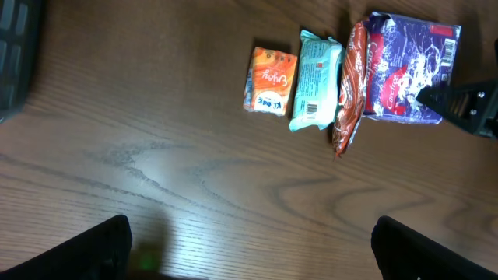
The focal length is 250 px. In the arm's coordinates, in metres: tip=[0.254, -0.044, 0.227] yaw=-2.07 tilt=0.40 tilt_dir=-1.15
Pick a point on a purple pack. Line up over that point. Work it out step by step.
Purple pack: pixel (412, 43)
Going straight down, the gripper lands at: (203, 140)
Gap right in the image ≈ 0.247 m
Gap up in the image ≈ 0.122 m
Image right, in the arm's axes = (cos(yaw), sin(yaw)) = (cos(-2.07), sin(-2.07)) = (-0.479, -0.878)
Image up, in the arm's axes = (-sin(yaw), cos(yaw)) = (0.878, -0.479)
Move = gap right * image right + gap up * image up = 0.247 * (-0.479, -0.878) + 0.122 * (0.878, -0.479) = (-0.011, -0.275) m
New position = tip + move = (0.254, -0.044) + (-0.011, -0.275) = (0.243, -0.319) m
Distance to move = sqrt((-0.011)^2 + (-0.275)^2) = 0.275 m
Lined up already (within 0.02 m)? 0.275 >= 0.02, so no
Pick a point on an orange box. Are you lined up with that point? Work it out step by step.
Orange box: pixel (272, 69)
Going straight down, the gripper lands at: (203, 140)
Gap right in the image ≈ 0.078 m
Gap up in the image ≈ 0.087 m
Image right, in the arm's axes = (cos(yaw), sin(yaw)) = (cos(-2.07), sin(-2.07)) = (-0.479, -0.878)
Image up, in the arm's axes = (-sin(yaw), cos(yaw)) = (0.878, -0.479)
Move = gap right * image right + gap up * image up = 0.078 * (-0.479, -0.878) + 0.087 * (0.878, -0.479) = (0.039, -0.110) m
New position = tip + move = (0.254, -0.044) + (0.039, -0.110) = (0.293, -0.154) m
Distance to move = sqrt(0.039^2 + (-0.110)^2) = 0.117 m
Lined up (within 0.02 m)? 0.117 >= 0.02, so no
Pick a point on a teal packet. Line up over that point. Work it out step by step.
Teal packet: pixel (322, 51)
Going straight down, the gripper lands at: (203, 140)
Gap right in the image ≈ 0.139 m
Gap up in the image ≈ 0.111 m
Image right, in the arm's axes = (cos(yaw), sin(yaw)) = (cos(-2.07), sin(-2.07)) = (-0.479, -0.878)
Image up, in the arm's axes = (-sin(yaw), cos(yaw)) = (0.878, -0.479)
Move = gap right * image right + gap up * image up = 0.139 * (-0.479, -0.878) + 0.111 * (0.878, -0.479) = (0.031, -0.175) m
New position = tip + move = (0.254, -0.044) + (0.031, -0.175) = (0.285, -0.219) m
Distance to move = sqrt(0.031^2 + (-0.175)^2) = 0.178 m
Lined up already (within 0.02 m)? 0.178 >= 0.02, so no
